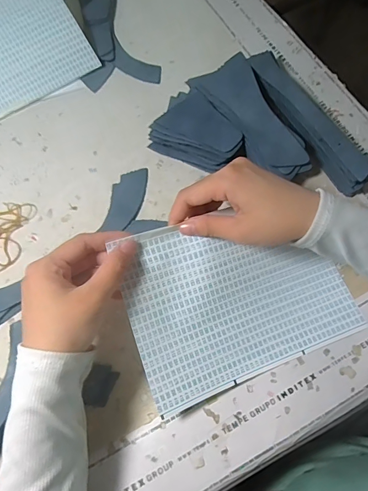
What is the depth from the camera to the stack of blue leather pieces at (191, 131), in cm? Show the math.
Edge pixels: (167, 110), (224, 166)
True size parallel to the image plane ≈ 8.9 cm
Size in pixels = √((224 - 167)² + (166 - 110)²) = 80 px
Focal length ≈ 370 px
Distance = focal length · true size / size in pixels = 370 · 8.9 / 80 = 41.2 cm
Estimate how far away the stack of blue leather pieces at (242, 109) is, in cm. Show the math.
Edge pixels: (215, 70), (290, 179)
True size parallel to the image plane ≈ 14.7 cm
Size in pixels = √((290 - 215)² + (179 - 70)²) = 132 px
Distance = focal length · true size / size in pixels = 370 · 14.7 / 132 = 41.2 cm
